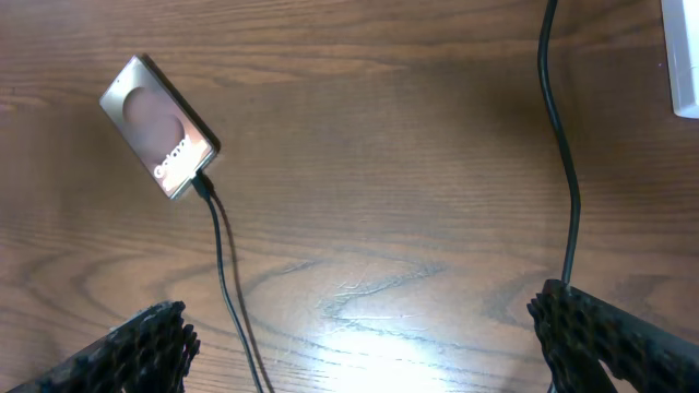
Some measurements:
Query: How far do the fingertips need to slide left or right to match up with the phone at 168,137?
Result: left by 191 millimeters
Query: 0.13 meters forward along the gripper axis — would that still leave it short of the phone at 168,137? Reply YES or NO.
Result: YES
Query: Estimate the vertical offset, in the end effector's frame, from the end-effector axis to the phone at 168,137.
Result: down by 29 millimeters
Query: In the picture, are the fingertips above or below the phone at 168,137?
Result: below
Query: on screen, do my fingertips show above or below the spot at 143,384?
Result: above
